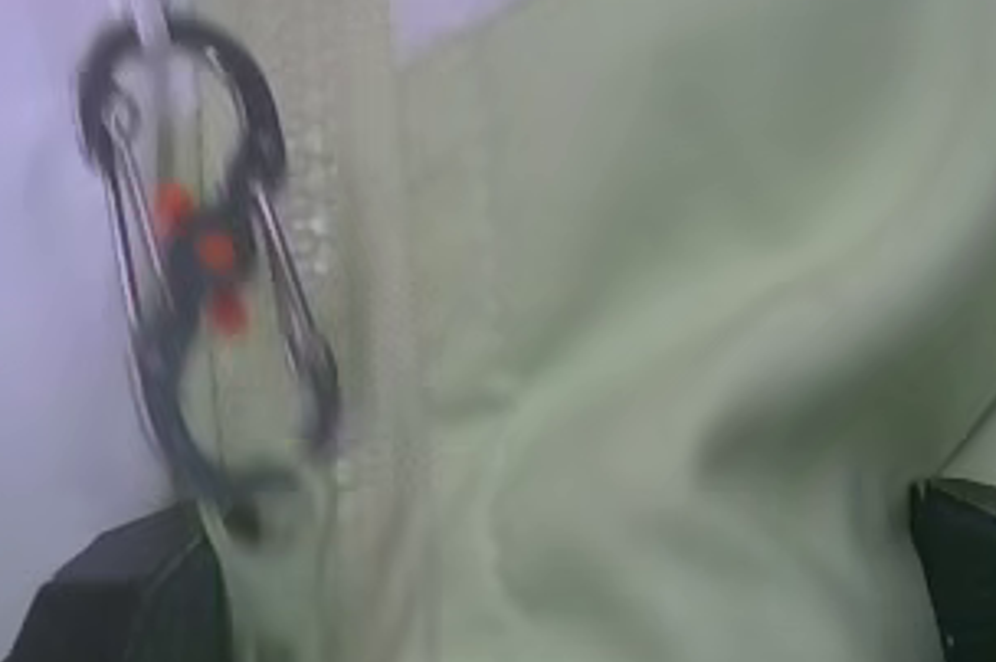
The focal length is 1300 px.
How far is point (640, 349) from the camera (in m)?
0.095
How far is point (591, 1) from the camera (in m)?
0.101
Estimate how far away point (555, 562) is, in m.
0.092
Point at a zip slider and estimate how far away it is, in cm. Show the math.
Location: (191, 257)
Opposite edges: (123, 277), (286, 240)
Span in pixels = √((286 − 123)² + (277 − 240)²) = 167 px
Physical span ≈ 1.3 cm
Distance = focal length × physical span ÷ span in pixels = 1300 × 1.3 ÷ 167 = 10.1 cm
